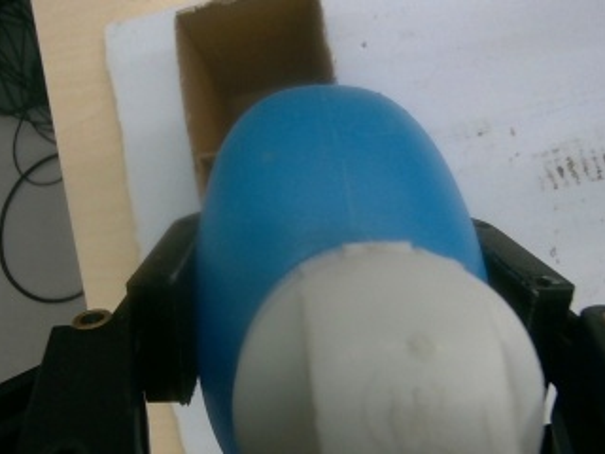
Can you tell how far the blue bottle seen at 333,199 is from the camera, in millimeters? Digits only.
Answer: 74
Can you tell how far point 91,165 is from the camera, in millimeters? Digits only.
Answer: 451
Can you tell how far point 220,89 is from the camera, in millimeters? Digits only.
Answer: 388
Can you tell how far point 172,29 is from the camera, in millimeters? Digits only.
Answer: 440
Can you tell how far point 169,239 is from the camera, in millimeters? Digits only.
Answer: 91
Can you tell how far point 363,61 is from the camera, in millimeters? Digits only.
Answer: 427
